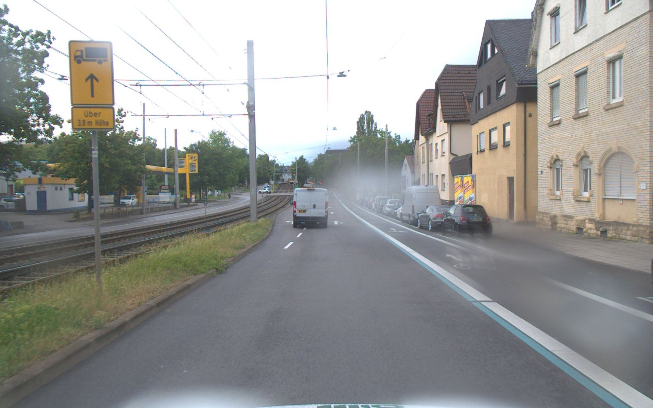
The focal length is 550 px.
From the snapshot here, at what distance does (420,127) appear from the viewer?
208 feet

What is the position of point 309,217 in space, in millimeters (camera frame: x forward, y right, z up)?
(30939, -1261, -888)

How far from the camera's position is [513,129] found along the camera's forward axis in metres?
31.8

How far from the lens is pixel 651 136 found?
17856 millimetres

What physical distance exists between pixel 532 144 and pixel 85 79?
2756 cm

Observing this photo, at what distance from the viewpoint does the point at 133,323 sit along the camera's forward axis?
6538mm

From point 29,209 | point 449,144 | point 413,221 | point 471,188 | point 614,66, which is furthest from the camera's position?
point 29,209

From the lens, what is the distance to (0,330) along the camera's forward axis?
17.5ft

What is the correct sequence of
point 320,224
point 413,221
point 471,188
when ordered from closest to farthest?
point 320,224 < point 413,221 < point 471,188

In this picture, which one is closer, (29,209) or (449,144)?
(449,144)

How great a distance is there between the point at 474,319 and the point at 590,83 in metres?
18.0

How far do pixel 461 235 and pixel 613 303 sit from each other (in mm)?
16220

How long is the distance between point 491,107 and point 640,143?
17924 mm

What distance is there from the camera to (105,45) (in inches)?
316

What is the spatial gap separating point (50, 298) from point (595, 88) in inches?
821

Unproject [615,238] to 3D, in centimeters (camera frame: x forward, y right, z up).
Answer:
(1990, 1028, -130)

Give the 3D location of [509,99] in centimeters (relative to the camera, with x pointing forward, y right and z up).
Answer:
(3217, 1039, 567)

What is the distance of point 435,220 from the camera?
30.1m

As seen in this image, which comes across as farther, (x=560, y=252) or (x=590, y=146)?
(x=590, y=146)

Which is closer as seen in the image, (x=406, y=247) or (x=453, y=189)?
(x=406, y=247)

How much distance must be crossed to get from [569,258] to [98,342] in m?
13.7

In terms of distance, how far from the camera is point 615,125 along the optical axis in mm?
20148

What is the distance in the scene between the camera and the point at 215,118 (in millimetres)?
28937
